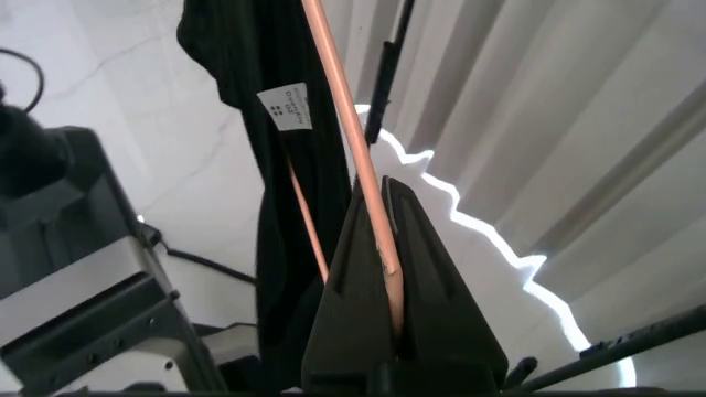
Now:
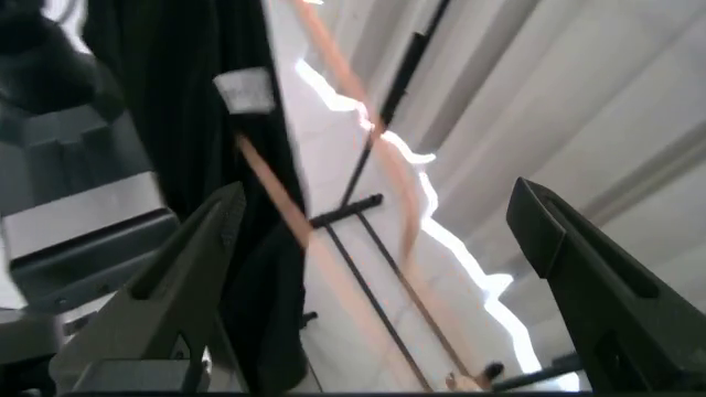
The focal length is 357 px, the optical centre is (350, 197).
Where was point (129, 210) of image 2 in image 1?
[110, 278]
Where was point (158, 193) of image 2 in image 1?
[138, 256]
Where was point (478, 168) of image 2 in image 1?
[484, 157]
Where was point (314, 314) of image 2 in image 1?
hidden
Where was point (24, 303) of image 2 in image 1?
[23, 385]
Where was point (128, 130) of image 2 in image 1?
[104, 197]
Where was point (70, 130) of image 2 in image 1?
[49, 207]
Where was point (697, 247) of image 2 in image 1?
out of view
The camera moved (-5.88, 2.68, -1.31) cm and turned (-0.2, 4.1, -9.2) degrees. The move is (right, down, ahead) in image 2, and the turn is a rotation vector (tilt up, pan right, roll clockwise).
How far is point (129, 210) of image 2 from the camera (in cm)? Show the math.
In image 1: (110, 278)
Lens distortion: small
Without the rotation = (110, 278) rotated by (0.2, -4.1, 9.2) degrees = (61, 237)
Parallax in x = 61 − 129 = -68 px
Pixels from centre = 61 − 350 = -289 px
Depth = (focal length × move right − pixels from centre × move ahead) ÷ parallax = (357 × (-5.88) − (-289) × (-1.31)) ÷ (-68) = (-2099.16 − 378.59) ÷ (-68) = -2477.75 ÷ (-68) = 36.4 cm
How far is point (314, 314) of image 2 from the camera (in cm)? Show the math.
In image 1: hidden, so can't triangulate
Estimated depth ≈ 113.9 cm
